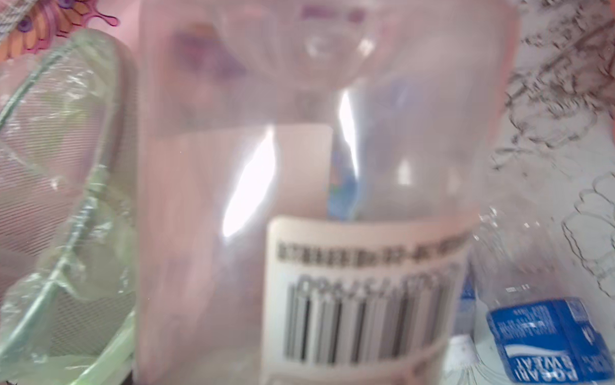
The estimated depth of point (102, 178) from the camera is 18 centimeters.
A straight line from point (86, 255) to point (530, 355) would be 29 centimeters long.
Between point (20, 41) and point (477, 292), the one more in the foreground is point (477, 292).
